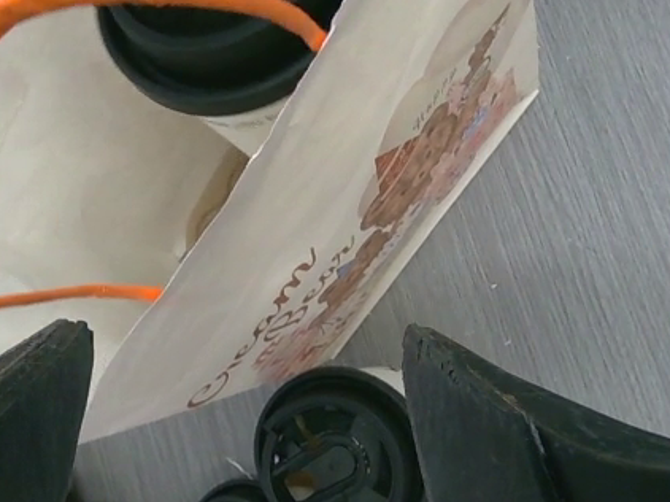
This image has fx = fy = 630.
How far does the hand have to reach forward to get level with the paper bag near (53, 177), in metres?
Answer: about 0.127 metres
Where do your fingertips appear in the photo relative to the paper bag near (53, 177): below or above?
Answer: below
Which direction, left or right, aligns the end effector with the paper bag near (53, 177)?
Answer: left
